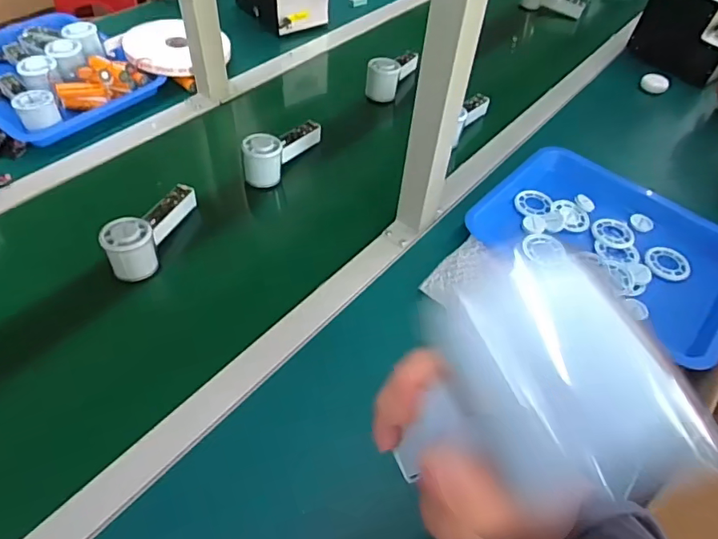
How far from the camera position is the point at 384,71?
84.7cm

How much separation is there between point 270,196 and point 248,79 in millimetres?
282

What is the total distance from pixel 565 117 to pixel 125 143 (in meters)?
0.833

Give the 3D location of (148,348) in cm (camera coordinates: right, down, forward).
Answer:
(-26.4, 9.9, 62.3)

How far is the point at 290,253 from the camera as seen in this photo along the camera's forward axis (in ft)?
3.781

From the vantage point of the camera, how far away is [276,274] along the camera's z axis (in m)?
1.148

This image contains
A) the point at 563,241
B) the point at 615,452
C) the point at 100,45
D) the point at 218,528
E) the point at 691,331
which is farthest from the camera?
the point at 100,45

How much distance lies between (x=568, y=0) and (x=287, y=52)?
0.640 meters

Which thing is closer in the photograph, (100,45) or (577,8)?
(100,45)

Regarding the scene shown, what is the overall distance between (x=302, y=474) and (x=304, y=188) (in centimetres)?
81.2

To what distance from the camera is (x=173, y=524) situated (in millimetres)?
441

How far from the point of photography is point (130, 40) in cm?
85.6

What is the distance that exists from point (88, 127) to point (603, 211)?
80.4 centimetres

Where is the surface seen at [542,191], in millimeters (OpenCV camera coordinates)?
(274, -117, 744)

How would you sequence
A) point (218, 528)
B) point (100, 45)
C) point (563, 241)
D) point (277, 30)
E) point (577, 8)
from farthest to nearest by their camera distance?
point (577, 8), point (277, 30), point (100, 45), point (563, 241), point (218, 528)

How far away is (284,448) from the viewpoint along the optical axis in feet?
1.628

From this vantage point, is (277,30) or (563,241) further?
(277,30)

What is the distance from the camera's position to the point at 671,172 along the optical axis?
89.0 centimetres

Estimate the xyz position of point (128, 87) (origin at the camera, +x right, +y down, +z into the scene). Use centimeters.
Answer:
(-36.6, -29.0, 78.9)

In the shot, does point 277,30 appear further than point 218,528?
Yes

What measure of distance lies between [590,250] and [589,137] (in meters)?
0.445

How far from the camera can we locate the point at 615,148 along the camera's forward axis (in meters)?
0.977

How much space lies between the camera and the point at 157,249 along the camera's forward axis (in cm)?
62.0
